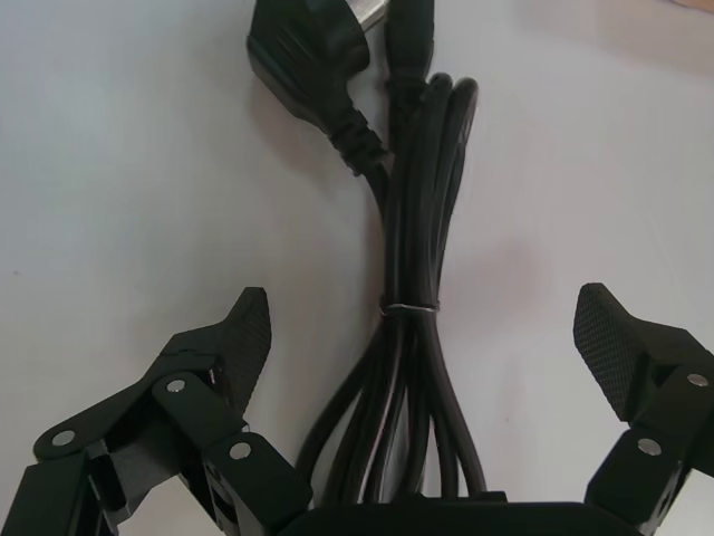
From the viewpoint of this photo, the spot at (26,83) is 13.3 cm away.
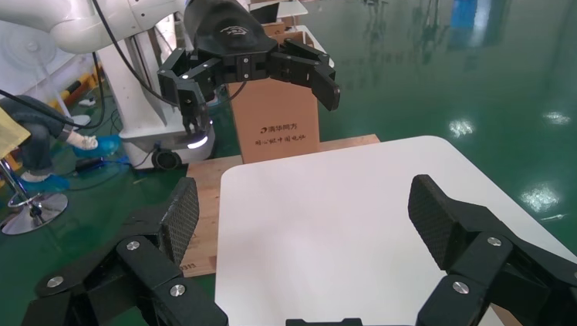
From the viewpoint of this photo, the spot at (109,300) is 9.3 cm away.
